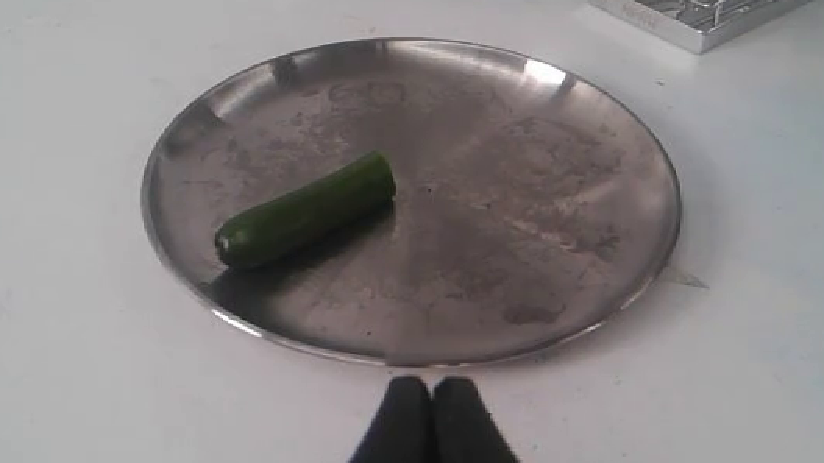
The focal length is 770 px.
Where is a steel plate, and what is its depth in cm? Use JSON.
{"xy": [532, 223], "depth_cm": 36.9}
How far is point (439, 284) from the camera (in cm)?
33.5
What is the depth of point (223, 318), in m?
0.307
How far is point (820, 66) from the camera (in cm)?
51.5
